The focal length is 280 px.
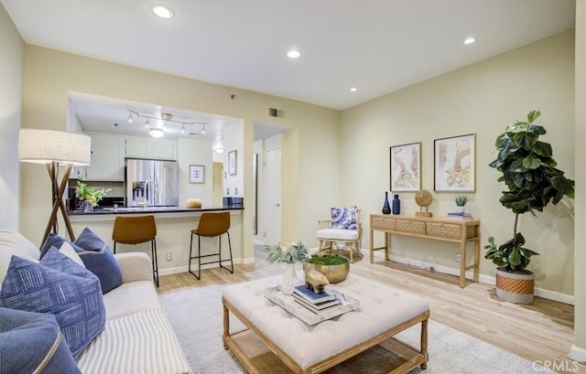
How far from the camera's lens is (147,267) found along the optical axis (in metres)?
2.36

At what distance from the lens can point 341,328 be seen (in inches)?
58.6

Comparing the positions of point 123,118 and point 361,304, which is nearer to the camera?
point 361,304

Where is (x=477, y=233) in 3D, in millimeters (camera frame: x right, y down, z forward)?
(2322, 588, 3547)

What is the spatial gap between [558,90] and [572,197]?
3.72 feet

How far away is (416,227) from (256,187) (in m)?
3.82

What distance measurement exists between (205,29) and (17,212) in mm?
2656

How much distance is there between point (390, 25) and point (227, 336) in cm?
312

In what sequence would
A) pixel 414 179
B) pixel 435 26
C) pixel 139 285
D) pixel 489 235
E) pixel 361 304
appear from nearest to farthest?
pixel 361 304 → pixel 139 285 → pixel 435 26 → pixel 489 235 → pixel 414 179

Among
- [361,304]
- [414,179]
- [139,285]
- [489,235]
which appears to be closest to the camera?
[361,304]

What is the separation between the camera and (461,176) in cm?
374

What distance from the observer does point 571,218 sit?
2.86 meters

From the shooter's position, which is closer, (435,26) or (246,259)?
(435,26)

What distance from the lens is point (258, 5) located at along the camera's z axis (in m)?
2.45

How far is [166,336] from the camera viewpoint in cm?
140

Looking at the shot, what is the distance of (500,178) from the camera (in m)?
3.09

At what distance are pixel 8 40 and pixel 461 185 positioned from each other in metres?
5.09

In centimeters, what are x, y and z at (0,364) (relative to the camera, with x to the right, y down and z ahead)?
(-68, 41, 65)

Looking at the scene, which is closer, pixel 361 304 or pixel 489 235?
pixel 361 304

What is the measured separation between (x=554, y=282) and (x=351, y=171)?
3226mm

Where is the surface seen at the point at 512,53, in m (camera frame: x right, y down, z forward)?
(2.55, -1.56, 3.28)

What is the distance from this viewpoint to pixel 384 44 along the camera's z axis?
3107mm

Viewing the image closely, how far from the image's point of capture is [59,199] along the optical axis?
8.23 ft
